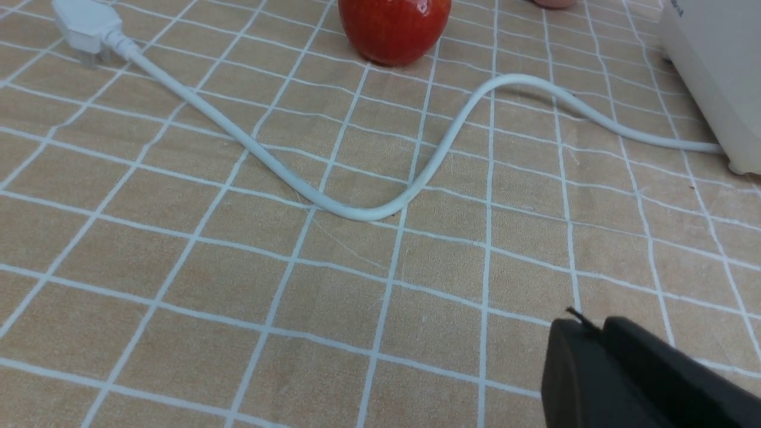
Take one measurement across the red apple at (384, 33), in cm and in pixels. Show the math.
Real span ≈ 6.6 cm
Edges: (345, 33), (442, 33)
Apparent span = 442 - 345 = 97 px
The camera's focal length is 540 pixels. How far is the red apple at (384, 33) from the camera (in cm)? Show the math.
Depth = focal length · real span / apparent span = 540 · 6.6 / 97 = 36.7 cm
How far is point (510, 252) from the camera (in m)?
0.281
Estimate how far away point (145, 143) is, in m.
0.274
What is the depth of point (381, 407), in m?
0.205
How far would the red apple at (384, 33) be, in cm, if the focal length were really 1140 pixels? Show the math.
Depth = focal length · real span / apparent span = 1140 · 6.6 / 97 = 77.6 cm
